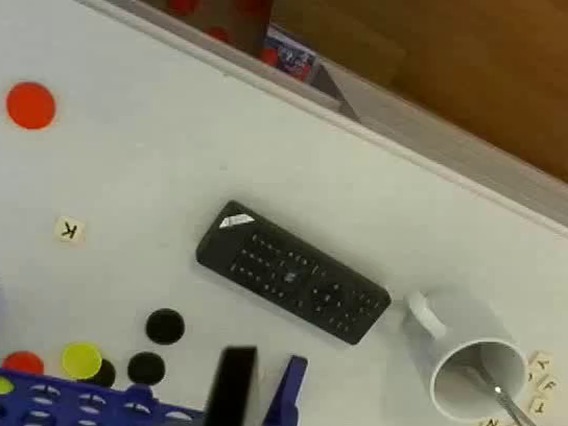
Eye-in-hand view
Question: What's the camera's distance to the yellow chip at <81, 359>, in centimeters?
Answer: 64.1

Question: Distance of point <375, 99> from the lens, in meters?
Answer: 1.128

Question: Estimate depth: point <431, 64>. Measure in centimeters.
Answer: 123.1

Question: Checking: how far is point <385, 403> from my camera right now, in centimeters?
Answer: 70.6

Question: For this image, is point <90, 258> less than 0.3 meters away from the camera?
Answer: nope

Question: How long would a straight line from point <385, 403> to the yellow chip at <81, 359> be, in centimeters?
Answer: 27.8

